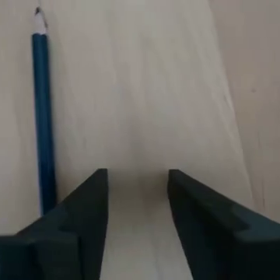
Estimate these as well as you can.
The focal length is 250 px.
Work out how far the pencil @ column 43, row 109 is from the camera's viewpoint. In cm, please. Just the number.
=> 10.7
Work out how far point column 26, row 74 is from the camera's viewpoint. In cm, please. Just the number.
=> 10.8
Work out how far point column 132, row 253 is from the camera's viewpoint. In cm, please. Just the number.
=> 11.0
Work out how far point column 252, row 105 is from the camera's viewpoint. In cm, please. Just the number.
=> 11.3
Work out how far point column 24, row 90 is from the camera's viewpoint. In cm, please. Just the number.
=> 10.8
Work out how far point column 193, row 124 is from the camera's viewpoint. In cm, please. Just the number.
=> 11.2
